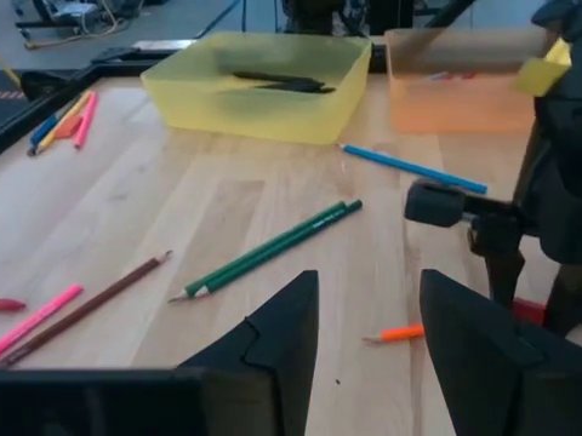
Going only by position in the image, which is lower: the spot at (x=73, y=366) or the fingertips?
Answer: the spot at (x=73, y=366)
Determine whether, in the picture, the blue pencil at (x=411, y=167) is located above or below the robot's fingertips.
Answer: above
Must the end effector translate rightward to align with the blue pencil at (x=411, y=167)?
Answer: yes
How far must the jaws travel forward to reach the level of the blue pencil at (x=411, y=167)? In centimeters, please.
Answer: around 31.0 centimeters
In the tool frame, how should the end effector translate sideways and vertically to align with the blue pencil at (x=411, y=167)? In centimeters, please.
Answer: right by 6.9 centimeters, down by 3.2 centimeters
